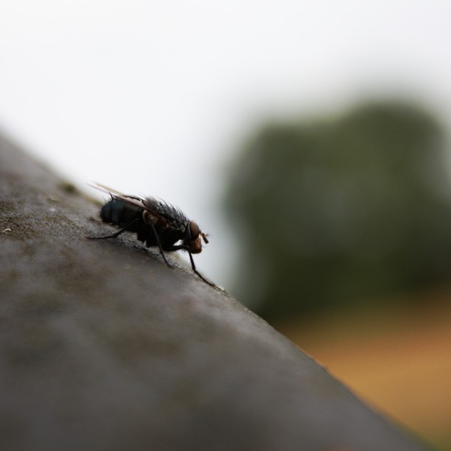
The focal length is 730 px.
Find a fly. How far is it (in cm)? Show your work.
Pixel: (153, 224)
Opposite edges: (90, 185), (216, 285)
Apparent size = √((216 − 90)² + (285 − 185)²) = 161 px
Actual size ≈ 1.5 cm
Distance from the camera = focal length × actual size / apparent size = 730 × 1.5 / 161 = 6.8 cm
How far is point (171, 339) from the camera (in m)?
0.040
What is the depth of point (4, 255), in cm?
4.6
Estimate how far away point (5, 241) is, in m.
0.047
